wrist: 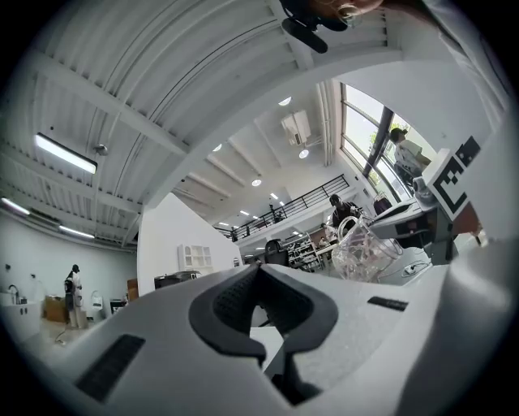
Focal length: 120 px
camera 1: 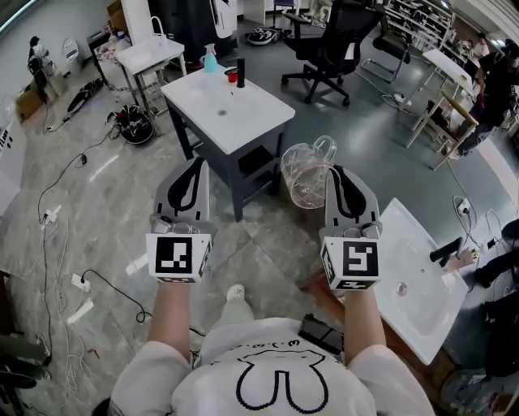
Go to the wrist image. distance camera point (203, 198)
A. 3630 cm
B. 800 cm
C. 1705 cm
B
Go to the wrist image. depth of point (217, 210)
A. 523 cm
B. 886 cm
B
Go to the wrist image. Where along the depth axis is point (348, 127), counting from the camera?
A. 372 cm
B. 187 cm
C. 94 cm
A
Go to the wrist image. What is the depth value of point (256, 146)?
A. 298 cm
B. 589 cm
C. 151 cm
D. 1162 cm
B
